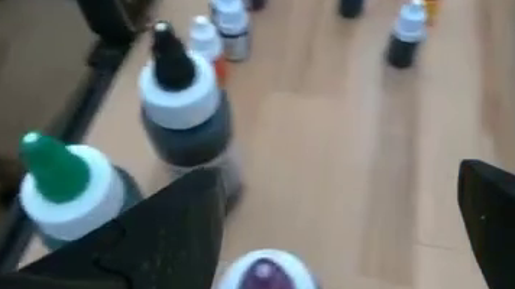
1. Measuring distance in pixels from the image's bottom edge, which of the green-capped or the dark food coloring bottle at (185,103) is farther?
The dark food coloring bottle
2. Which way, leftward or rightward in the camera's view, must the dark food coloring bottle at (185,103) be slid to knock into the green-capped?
Leftward
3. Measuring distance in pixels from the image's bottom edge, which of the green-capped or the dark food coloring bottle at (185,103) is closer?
The green-capped
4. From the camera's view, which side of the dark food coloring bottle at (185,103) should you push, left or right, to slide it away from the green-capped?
Left
